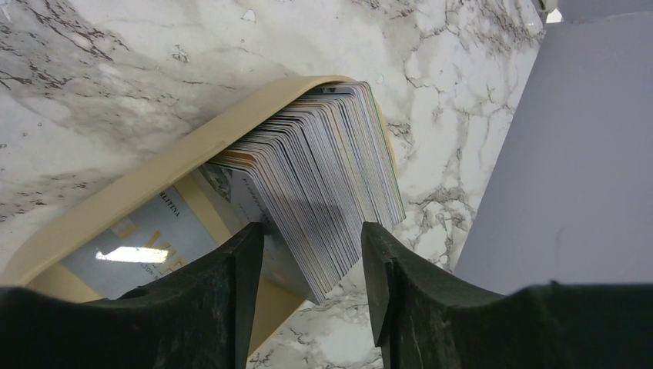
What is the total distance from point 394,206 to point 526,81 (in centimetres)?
30.3

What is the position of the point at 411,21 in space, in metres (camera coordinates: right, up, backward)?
(0.059, 0.120, -0.239)

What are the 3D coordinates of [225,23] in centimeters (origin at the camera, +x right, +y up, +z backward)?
(-5.0, 7.9, -16.0)

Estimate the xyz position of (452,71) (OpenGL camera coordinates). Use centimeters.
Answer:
(10.6, 9.9, -28.6)

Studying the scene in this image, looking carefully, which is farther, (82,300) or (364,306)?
(364,306)

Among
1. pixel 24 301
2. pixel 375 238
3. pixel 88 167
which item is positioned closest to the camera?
pixel 24 301

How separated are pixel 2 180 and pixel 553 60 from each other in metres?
0.51

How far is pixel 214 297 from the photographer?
0.262 feet

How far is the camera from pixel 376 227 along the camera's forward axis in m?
0.13

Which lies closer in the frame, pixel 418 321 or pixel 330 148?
pixel 418 321

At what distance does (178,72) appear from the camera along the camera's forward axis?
15.3cm

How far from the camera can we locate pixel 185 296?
69 millimetres

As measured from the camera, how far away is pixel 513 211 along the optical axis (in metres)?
0.39

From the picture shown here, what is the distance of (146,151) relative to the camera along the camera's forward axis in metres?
0.15

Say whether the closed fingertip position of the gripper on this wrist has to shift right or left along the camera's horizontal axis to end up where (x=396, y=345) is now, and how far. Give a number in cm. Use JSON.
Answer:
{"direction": "right", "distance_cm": 2.4}

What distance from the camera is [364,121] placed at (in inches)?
6.07

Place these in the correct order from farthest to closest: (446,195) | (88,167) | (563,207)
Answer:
(563,207) → (446,195) → (88,167)

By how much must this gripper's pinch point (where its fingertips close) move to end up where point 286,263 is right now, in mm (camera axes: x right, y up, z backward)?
(-14, -18, -9)

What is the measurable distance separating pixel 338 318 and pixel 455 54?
24.3 cm

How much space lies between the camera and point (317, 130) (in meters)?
0.14

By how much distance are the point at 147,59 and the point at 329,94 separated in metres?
0.08

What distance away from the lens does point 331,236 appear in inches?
6.21

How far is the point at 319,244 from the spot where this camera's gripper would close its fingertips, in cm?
1.0

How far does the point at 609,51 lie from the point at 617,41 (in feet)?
0.04

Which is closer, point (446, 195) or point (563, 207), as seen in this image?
point (446, 195)

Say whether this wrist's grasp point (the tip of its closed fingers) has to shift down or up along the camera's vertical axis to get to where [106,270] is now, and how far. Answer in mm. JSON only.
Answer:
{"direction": "down", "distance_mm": 20}

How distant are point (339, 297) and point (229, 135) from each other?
0.18 m
